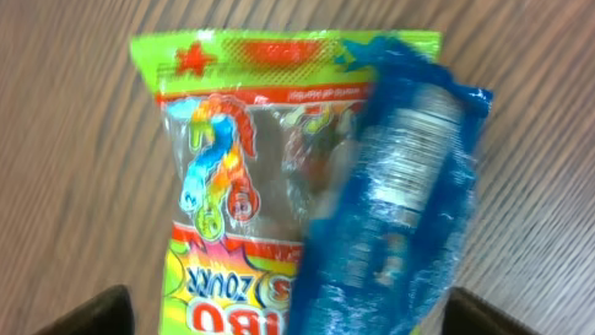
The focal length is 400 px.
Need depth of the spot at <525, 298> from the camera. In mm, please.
That's 213mm.
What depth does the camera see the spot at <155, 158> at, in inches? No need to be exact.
The camera is 9in from the spot at <155, 158>.
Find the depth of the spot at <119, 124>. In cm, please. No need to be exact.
Depth: 22cm.
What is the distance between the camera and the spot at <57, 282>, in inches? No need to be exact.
About 10in from the camera.
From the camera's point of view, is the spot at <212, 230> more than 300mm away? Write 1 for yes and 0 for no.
0
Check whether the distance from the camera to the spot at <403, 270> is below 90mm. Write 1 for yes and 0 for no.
0
